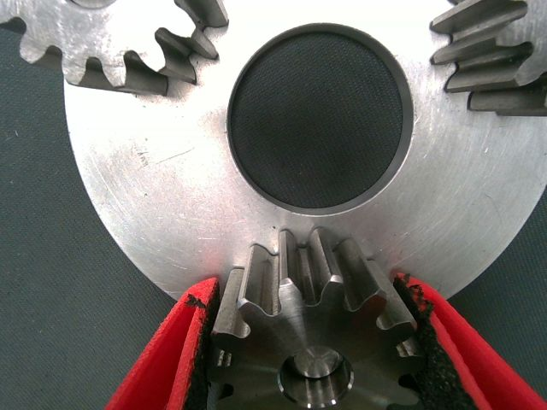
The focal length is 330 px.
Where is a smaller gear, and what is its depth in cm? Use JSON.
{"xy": [314, 328], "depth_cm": 7.2}
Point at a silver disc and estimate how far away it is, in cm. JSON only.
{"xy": [172, 196], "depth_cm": 9.3}
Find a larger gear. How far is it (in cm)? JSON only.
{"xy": [108, 44], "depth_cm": 5.9}
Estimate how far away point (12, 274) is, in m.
0.11
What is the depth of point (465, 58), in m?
0.08
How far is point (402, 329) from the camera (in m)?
0.07
